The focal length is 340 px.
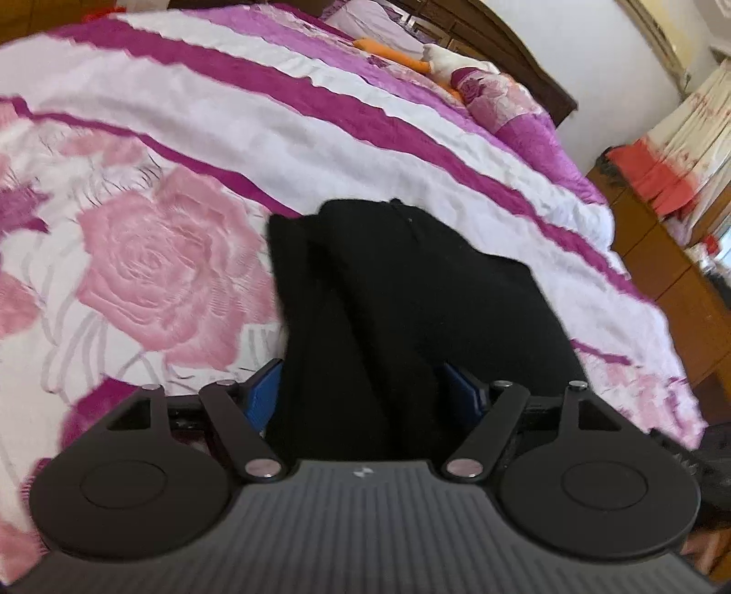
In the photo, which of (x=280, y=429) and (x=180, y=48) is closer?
(x=280, y=429)

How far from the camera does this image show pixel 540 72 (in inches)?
63.00

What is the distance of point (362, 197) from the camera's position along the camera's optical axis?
0.948 ft

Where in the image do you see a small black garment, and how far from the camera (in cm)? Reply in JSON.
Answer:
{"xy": [411, 293], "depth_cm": 18.1}

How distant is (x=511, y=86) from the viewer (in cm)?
93.3

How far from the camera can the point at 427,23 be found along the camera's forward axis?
146.2cm

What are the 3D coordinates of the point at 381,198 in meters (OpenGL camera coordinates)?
(0.014, 0.080, -0.302)

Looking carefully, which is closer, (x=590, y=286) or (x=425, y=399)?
(x=425, y=399)

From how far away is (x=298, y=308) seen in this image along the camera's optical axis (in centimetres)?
16.6

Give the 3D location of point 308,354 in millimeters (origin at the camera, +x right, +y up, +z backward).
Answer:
(-25, -30, -148)

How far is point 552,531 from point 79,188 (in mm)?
243

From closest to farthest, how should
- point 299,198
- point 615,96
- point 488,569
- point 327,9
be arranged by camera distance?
point 488,569
point 299,198
point 327,9
point 615,96

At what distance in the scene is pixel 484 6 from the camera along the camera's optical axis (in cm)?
135.8

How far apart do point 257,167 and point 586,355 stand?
0.392 m

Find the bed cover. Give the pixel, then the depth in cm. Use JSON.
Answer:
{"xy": [151, 274], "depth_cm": 14.1}

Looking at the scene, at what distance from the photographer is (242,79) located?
373 mm

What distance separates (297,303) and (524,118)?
1060 mm

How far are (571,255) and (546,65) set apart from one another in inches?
77.20

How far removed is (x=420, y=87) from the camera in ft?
3.404
